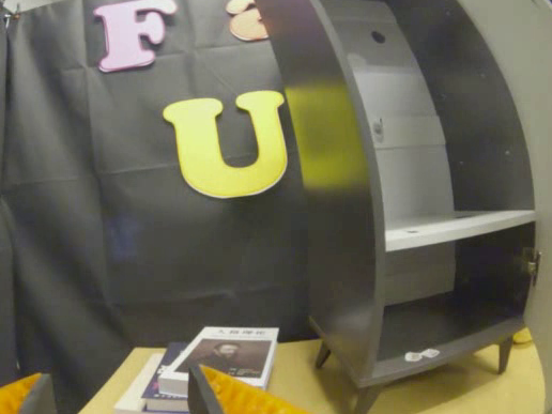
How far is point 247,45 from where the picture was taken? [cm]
About 95.8 centimetres.
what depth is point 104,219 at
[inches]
About 32.3 inches.
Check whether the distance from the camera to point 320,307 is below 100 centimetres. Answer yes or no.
Yes.
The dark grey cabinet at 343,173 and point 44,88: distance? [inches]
About 36.4 inches.
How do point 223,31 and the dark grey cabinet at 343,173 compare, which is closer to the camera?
The dark grey cabinet at 343,173.
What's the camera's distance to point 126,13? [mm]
About 906 millimetres.
